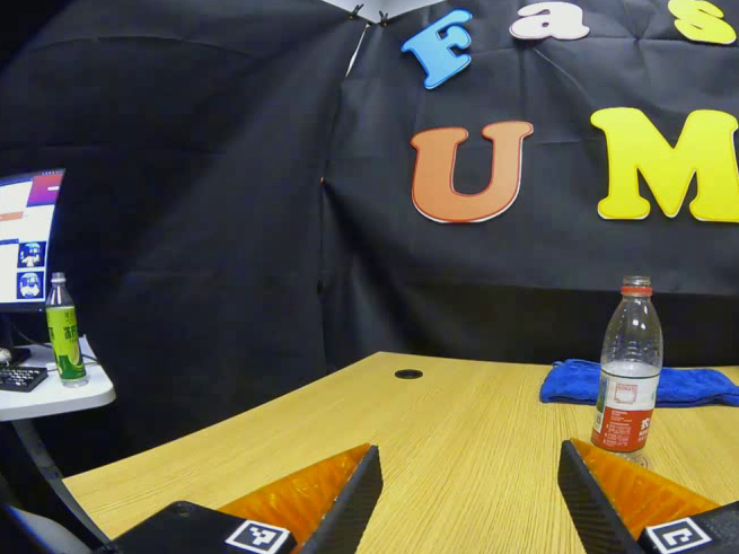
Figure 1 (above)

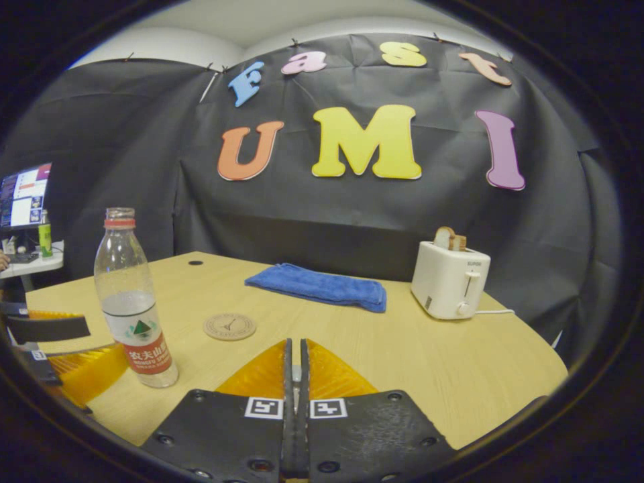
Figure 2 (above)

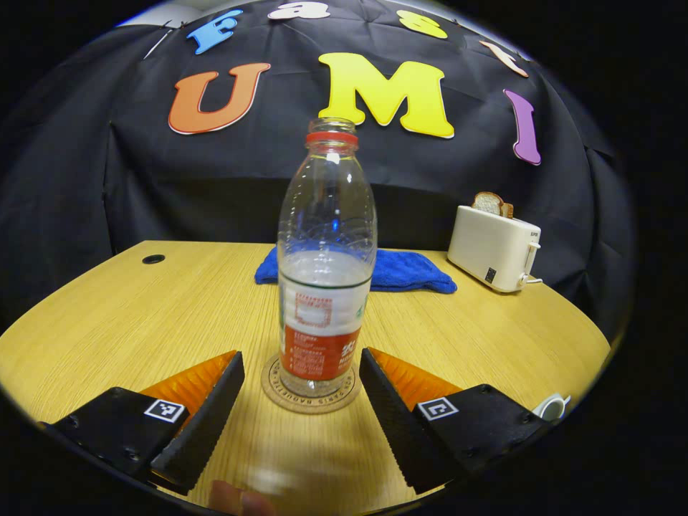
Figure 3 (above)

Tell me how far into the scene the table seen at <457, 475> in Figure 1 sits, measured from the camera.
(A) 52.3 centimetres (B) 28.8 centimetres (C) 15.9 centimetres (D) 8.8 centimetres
(B) 28.8 centimetres
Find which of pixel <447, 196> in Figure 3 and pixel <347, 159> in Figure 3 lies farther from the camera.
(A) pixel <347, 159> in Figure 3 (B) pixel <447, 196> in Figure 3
(B) pixel <447, 196> in Figure 3
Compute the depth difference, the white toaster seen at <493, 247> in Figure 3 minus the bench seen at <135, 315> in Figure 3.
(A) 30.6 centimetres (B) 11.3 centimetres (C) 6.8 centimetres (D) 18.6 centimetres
(D) 18.6 centimetres
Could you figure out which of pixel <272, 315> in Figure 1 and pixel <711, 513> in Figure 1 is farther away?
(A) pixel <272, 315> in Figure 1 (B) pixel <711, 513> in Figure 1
(A) pixel <272, 315> in Figure 1
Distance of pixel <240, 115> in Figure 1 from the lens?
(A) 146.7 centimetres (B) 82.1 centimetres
(B) 82.1 centimetres
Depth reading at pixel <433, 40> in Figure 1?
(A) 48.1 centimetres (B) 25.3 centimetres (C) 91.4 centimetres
(C) 91.4 centimetres
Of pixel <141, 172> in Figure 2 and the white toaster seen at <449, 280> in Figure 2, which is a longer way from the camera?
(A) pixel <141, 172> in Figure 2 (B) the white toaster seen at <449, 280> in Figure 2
(A) pixel <141, 172> in Figure 2
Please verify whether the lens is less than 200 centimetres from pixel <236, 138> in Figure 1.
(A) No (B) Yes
(B) Yes
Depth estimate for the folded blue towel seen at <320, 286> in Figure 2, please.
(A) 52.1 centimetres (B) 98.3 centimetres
(A) 52.1 centimetres
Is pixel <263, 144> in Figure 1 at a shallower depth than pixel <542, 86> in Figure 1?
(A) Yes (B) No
(B) No
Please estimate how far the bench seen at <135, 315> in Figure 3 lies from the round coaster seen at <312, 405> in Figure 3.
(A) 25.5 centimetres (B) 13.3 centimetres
(A) 25.5 centimetres
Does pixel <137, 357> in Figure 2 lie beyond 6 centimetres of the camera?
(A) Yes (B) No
(A) Yes
